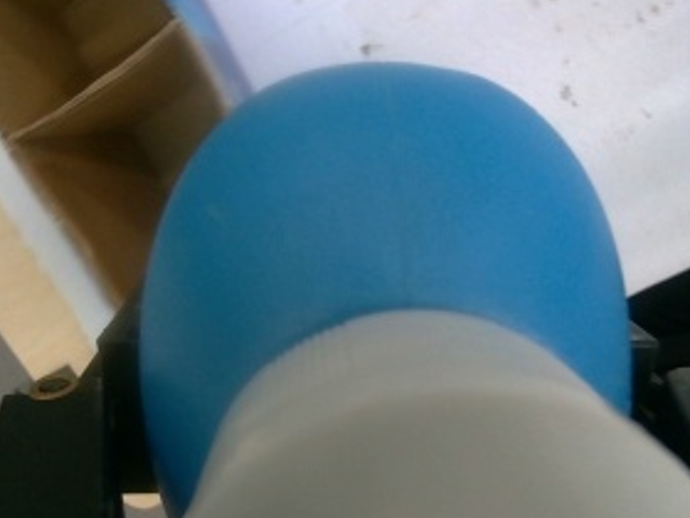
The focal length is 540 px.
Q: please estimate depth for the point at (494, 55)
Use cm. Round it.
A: 39 centimeters
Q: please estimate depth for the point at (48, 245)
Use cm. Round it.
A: 42 centimeters
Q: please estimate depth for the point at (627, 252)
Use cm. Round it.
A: 42 centimeters
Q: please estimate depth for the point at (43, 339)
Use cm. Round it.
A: 45 centimeters
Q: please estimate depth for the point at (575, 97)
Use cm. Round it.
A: 39 centimeters
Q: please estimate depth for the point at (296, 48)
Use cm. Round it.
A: 38 centimeters
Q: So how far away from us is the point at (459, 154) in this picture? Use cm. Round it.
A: 9 centimeters
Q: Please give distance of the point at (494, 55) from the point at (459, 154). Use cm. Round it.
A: 33 centimeters
